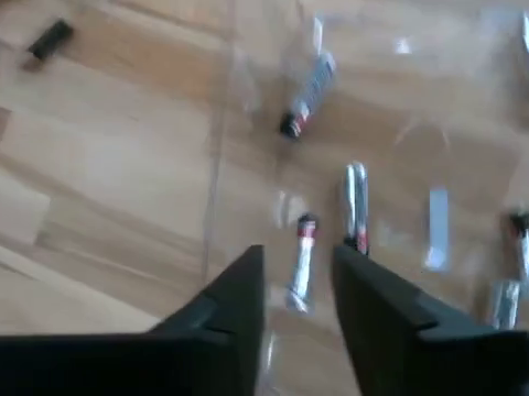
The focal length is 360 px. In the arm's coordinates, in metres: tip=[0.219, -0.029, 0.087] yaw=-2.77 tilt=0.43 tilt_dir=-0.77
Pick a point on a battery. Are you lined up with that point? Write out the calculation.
Battery: pixel (304, 105)
Where the gripper would land: (319, 235)
Offset right in the picture ≈ -0.009 m
Offset up in the picture ≈ 0.076 m
Picture right, in the arm's axes = (cos(yaw), sin(yaw)) = (cos(-2.77), sin(-2.77)) = (-0.932, -0.363)
Picture up, in the arm's axes = (-sin(yaw), cos(yaw)) = (0.363, -0.932)
Move = offset right * picture right + offset up * picture up = -0.009 * (-0.932, -0.363) + 0.076 * (0.363, -0.932) = (0.036, -0.068) m
New position = tip + move = (0.219, -0.029) + (0.036, -0.068) = (0.255, -0.097) m
Length of the move = sqrt(0.036^2 + (-0.068)^2) = 0.077 m
Lined up (within 0.02 m)? 0.077 >= 0.02, so no
